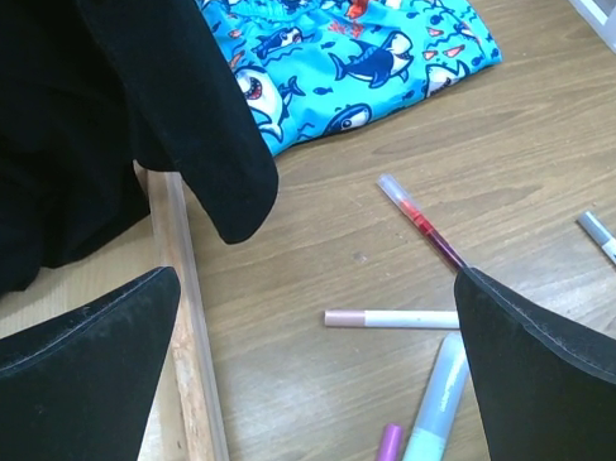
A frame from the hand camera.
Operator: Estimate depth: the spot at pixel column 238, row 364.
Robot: 37.4cm
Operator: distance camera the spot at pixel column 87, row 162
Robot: 33.1cm
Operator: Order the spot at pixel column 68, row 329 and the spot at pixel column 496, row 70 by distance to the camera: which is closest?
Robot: The spot at pixel column 68, row 329
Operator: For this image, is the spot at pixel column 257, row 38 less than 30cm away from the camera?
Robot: No
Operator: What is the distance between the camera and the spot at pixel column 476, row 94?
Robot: 47.4cm
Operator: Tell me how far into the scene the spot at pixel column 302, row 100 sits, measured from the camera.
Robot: 43.3cm
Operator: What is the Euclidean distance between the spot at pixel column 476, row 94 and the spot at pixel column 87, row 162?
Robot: 35.3cm
